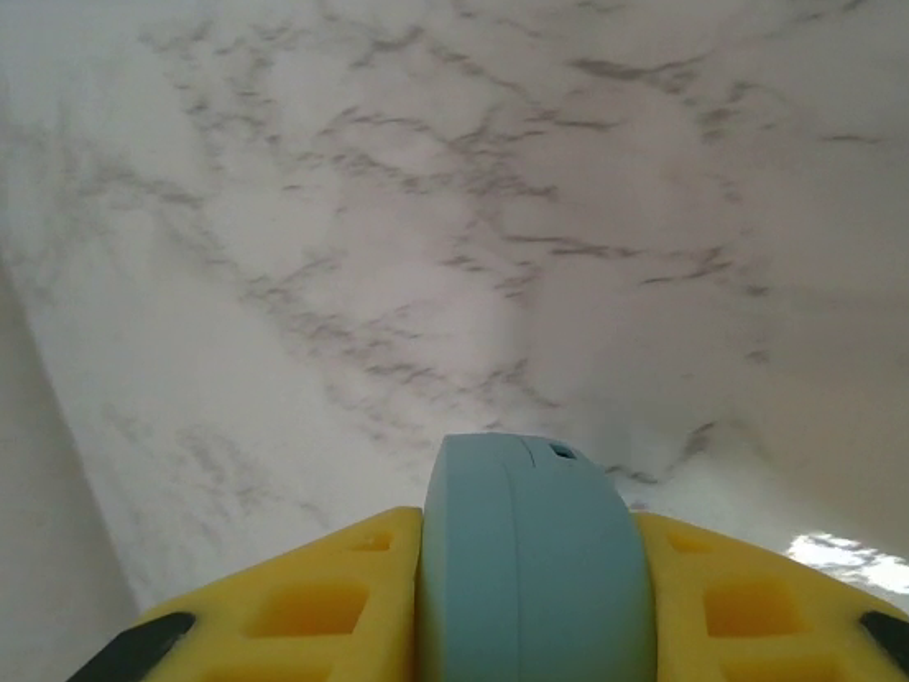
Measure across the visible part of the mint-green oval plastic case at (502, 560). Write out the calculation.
Actual size ~ 2.6 cm
Opposite edges: (421, 560), (645, 560)
Size in the image = 645 - 421 = 224 px
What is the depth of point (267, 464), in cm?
23.6
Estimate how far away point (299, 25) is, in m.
0.145
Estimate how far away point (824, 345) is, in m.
0.086
